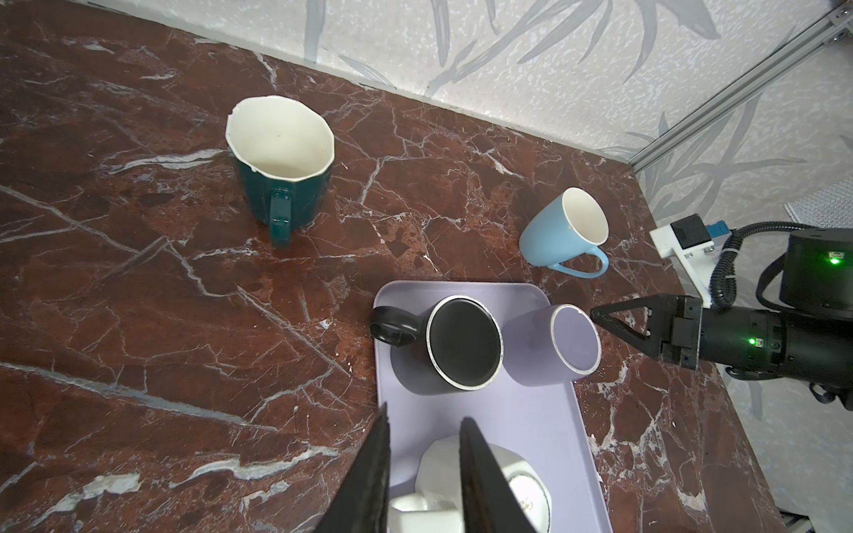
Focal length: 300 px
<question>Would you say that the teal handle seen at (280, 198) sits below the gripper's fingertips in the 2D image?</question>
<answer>No.</answer>
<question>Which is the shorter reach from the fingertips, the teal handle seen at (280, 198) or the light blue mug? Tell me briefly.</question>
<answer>I'd say the teal handle.</answer>
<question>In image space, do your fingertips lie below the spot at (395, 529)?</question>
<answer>No.</answer>
